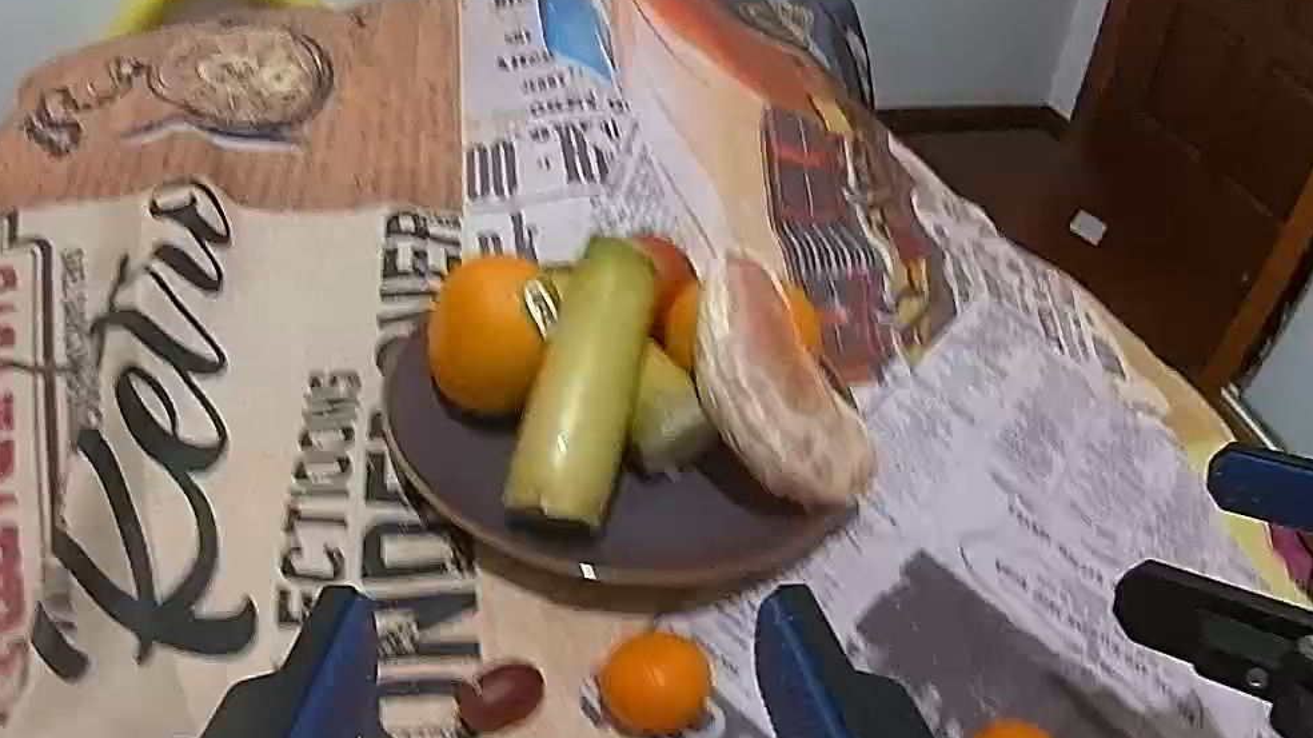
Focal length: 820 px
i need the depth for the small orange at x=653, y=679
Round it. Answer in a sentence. The z-distance from the camera to the small orange at x=653, y=679 is 0.23 meters.
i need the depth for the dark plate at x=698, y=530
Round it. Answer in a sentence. The z-distance from the camera to the dark plate at x=698, y=530 is 0.29 meters.
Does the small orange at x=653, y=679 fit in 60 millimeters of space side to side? Yes
